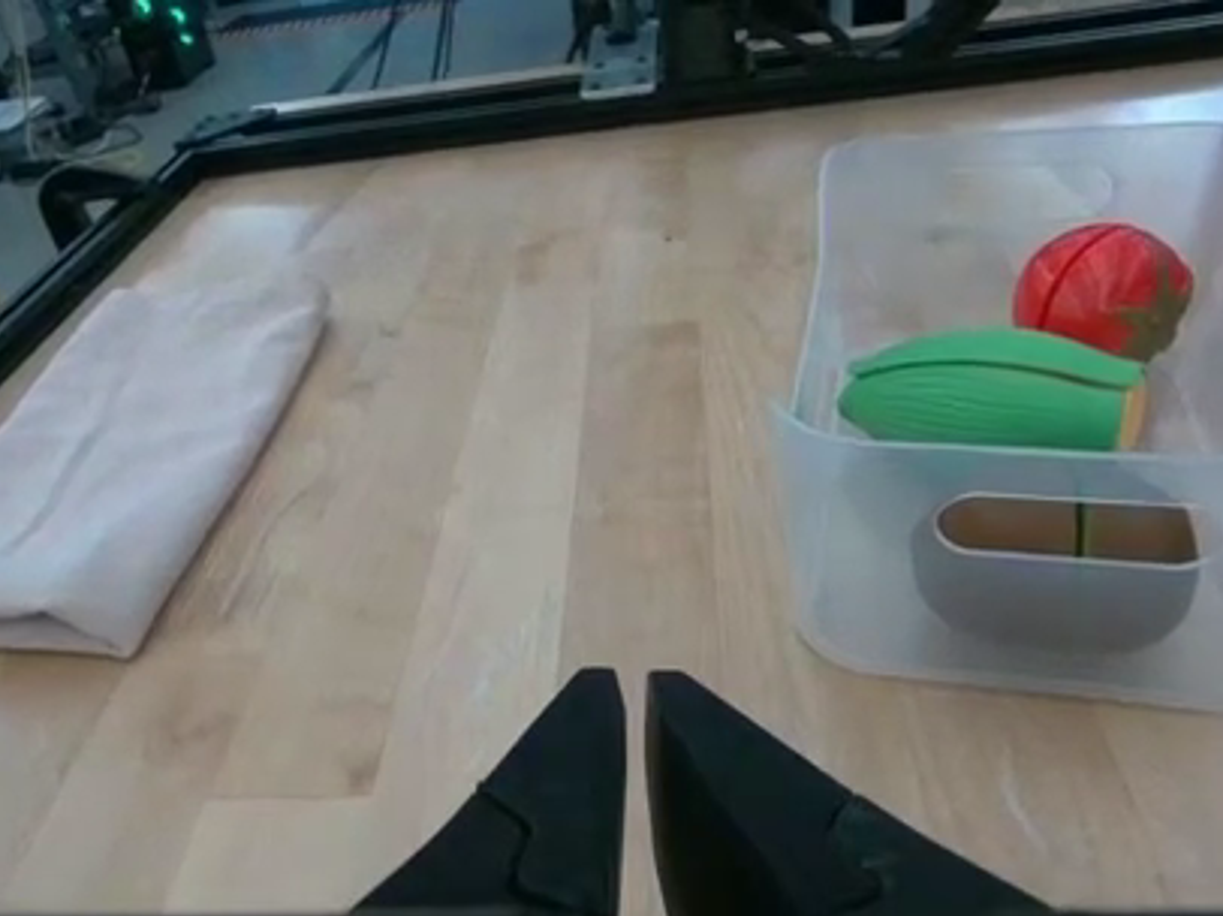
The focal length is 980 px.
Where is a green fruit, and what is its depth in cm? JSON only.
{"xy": [1001, 387], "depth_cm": 28.4}
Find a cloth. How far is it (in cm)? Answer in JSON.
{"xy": [43, 555], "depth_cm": 34.0}
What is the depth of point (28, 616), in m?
0.32
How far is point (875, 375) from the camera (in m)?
0.32
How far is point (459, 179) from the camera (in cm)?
60.9
